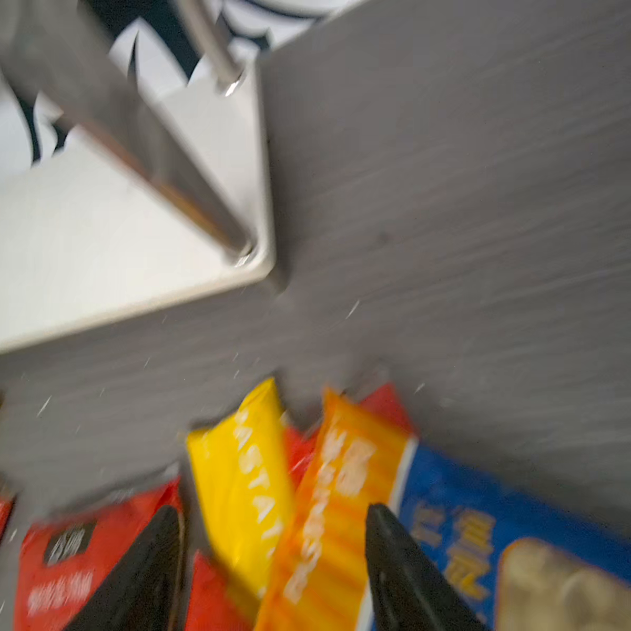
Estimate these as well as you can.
<question>Compute the distance along the gripper's forward axis from the finger tips to the blue-orange bag seen at [337, 519]. I need it in cm.</question>
<answer>Still 5.9 centimeters.</answer>
<question>The blue-orange bag seen at [337, 519] sits on which side of the fingers, left or right?</question>
<answer>Looks like right.</answer>
